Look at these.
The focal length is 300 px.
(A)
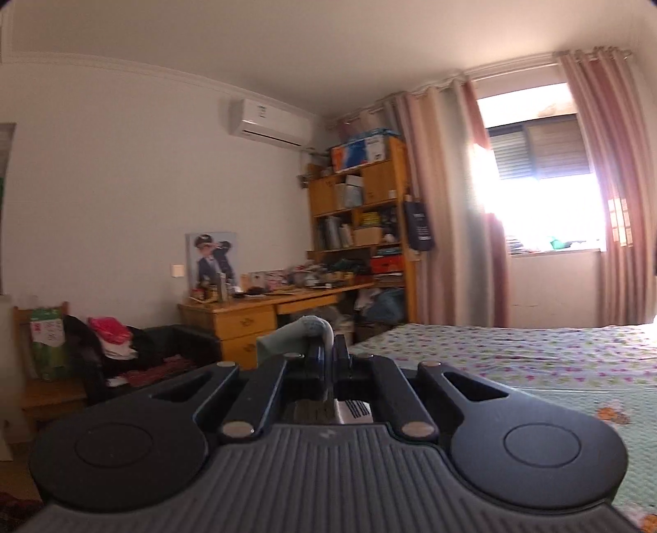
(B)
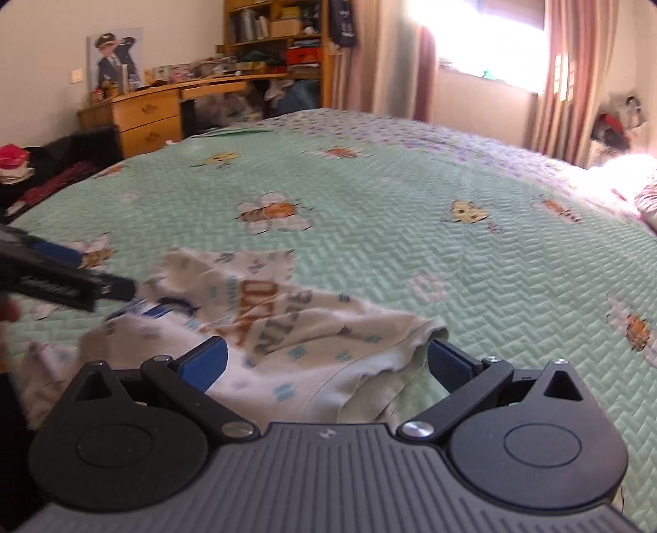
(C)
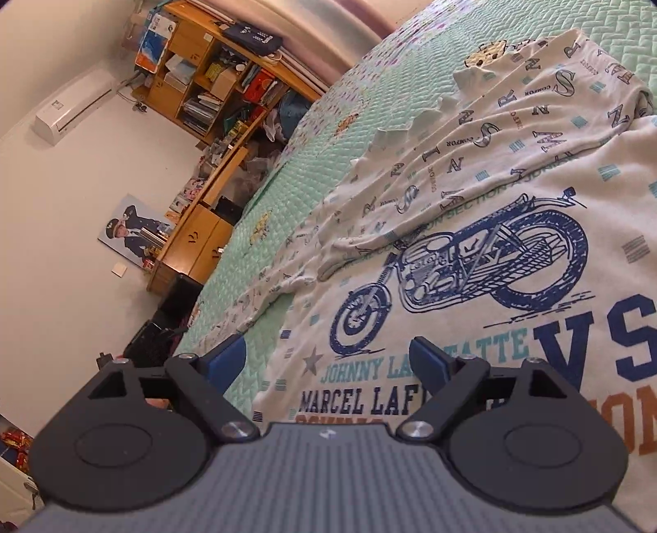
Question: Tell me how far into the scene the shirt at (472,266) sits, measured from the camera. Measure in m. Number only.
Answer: 0.16

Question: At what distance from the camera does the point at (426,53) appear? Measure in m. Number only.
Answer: 0.49

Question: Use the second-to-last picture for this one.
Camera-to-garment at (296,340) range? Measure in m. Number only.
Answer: 0.22

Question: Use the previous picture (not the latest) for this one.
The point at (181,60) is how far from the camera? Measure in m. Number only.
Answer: 1.71

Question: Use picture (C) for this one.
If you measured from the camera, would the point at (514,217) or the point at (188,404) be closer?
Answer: point at (188,404)

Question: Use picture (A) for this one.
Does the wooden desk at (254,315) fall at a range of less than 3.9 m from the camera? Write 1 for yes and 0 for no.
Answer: 1

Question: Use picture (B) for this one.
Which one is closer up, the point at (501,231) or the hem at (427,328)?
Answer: hem at (427,328)

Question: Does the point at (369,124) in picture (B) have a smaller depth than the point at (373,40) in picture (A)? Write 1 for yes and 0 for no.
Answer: 1

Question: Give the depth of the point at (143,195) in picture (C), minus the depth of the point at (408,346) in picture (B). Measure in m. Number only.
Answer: 1.67

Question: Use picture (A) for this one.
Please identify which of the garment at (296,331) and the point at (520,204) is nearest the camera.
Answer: garment at (296,331)

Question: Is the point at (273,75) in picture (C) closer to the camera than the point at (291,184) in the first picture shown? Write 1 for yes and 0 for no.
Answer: 1

